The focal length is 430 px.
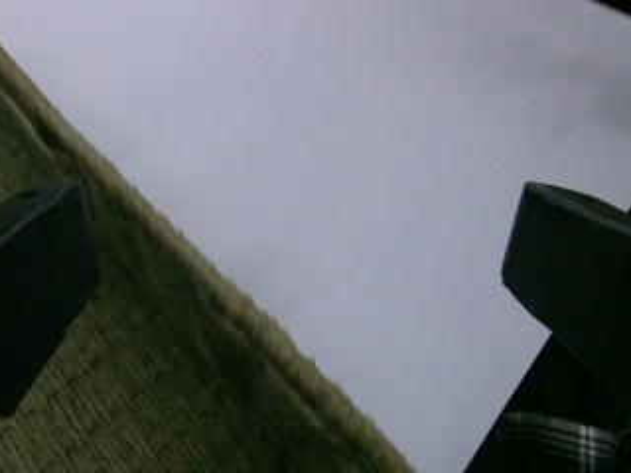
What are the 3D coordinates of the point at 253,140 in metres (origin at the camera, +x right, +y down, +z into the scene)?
(-0.045, -0.068, 0.304)

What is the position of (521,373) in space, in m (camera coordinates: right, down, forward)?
(0.112, 0.075, 0.244)

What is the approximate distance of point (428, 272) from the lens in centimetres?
26.8

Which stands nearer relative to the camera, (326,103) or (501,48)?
(326,103)

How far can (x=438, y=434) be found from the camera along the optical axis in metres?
0.213

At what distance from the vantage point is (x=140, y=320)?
21.2 centimetres

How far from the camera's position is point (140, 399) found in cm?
19.2

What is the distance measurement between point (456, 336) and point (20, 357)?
22.6cm

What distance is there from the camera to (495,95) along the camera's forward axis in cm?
39.6

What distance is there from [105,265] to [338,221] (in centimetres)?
14.2

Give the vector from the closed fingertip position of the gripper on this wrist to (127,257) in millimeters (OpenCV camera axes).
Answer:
(-73, 13, 63)

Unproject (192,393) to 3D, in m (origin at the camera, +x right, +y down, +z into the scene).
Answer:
(-0.059, 0.074, 0.198)

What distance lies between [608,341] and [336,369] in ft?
0.525

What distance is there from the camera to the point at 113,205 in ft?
0.419

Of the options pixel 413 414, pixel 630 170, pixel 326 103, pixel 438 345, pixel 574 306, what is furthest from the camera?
pixel 630 170

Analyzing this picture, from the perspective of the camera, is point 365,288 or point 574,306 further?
point 365,288

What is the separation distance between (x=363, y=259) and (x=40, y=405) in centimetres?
18.5

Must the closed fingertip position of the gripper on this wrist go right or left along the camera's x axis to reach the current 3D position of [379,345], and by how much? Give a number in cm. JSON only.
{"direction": "right", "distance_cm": 3.9}

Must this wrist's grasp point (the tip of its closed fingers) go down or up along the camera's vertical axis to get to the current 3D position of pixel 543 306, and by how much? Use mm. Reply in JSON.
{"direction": "down", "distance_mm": 18}

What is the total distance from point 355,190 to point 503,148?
0.462 feet

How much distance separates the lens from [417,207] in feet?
0.979

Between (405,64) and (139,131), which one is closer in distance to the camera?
(139,131)

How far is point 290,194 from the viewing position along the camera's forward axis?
0.927ft

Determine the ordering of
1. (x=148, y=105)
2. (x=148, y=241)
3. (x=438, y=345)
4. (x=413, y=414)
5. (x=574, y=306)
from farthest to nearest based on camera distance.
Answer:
(x=148, y=105), (x=438, y=345), (x=413, y=414), (x=148, y=241), (x=574, y=306)

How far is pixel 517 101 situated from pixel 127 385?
385 millimetres

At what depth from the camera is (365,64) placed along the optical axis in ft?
1.269

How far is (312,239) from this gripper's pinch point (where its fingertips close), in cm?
15.8
